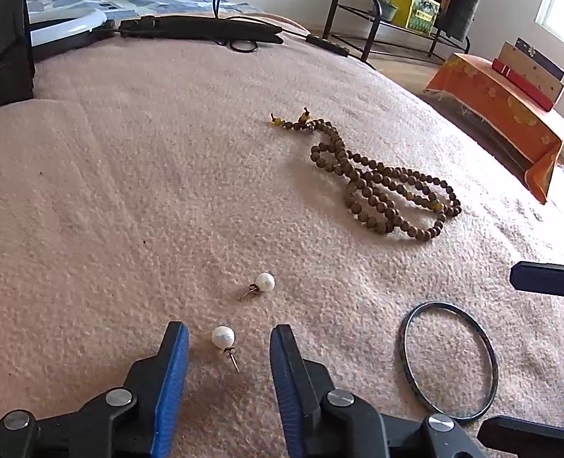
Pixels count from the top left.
Looking at this photo, would you say point (138, 421) is nearer to the camera than point (219, 98)? (Y/N)
Answer:
Y
Looking at this photo, would you say point (273, 243) is nearer to the camera than point (258, 64)? (Y/N)
Answer:
Y
Looking at this photo, would you say point (256, 24) is nearer to the camera than point (305, 154)? (Y/N)
Answer:
N
how far away is point (67, 119) from the camera in this shot
Answer:
roughly 203 mm
Measure point (258, 64) to point (305, 154), straight line.
Answer:
roughly 176 mm
